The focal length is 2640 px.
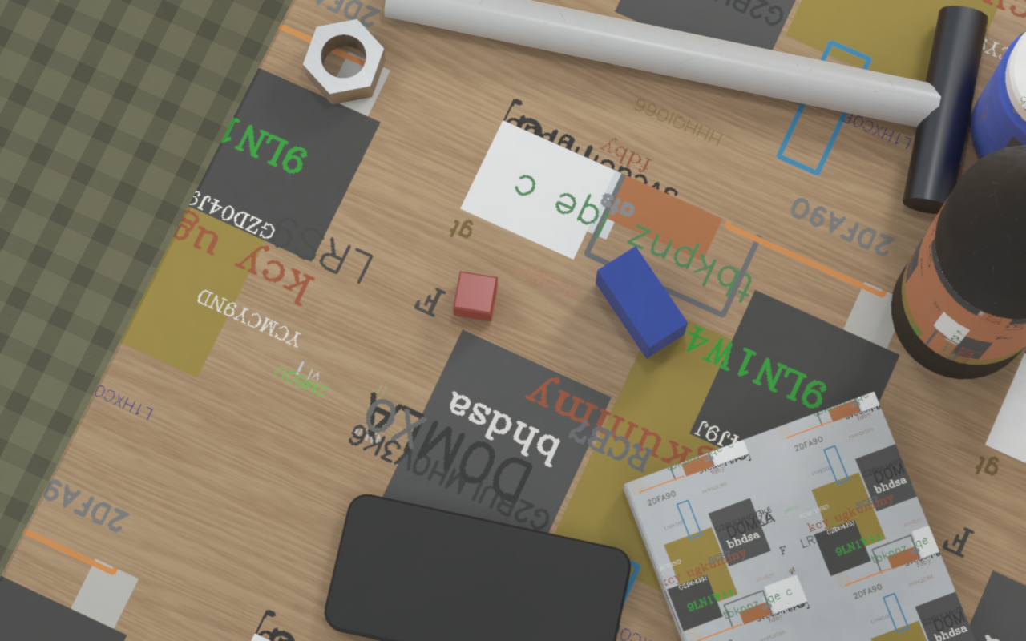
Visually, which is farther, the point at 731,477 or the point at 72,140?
the point at 72,140

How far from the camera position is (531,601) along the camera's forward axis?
4.507 ft

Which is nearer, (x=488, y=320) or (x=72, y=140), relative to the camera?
(x=488, y=320)

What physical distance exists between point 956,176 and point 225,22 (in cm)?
108.5

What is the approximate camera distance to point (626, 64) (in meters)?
1.429

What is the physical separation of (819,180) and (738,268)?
0.218 feet

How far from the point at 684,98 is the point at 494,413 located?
0.666 ft

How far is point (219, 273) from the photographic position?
141.9cm

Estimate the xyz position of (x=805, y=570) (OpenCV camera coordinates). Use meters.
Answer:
(0.152, 0.130, 1.369)

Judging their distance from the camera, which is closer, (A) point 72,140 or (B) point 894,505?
(B) point 894,505

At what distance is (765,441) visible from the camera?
1383 mm

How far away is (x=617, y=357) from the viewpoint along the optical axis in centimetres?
141.0

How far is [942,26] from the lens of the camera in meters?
1.428

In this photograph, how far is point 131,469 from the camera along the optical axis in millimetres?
1397

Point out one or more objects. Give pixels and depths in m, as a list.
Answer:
- hammer (757, 70): 1.418 m
- nut (335, 40): 1.433 m

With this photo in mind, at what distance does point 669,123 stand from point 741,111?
40 millimetres

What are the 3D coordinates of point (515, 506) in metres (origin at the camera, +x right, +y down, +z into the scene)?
(0.001, 0.098, 1.393)

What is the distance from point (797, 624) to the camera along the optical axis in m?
1.363
